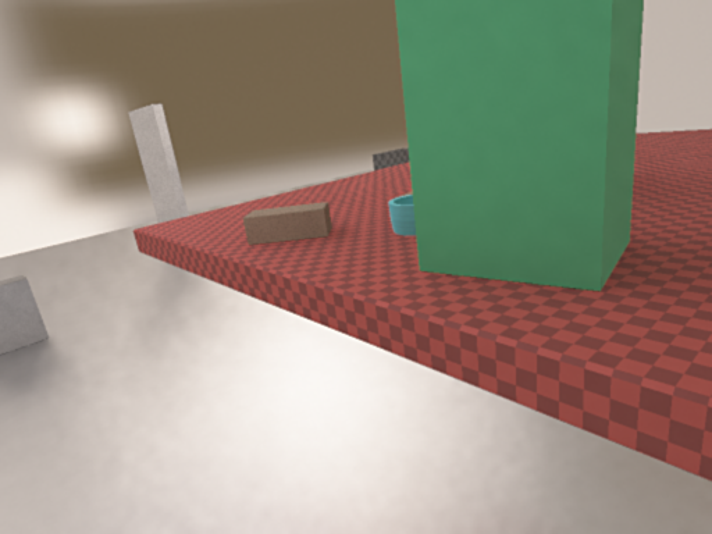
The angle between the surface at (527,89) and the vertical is 0 deg.
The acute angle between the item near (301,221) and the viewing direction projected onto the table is 83 deg.
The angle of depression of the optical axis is 18 deg.
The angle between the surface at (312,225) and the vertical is 0 deg.
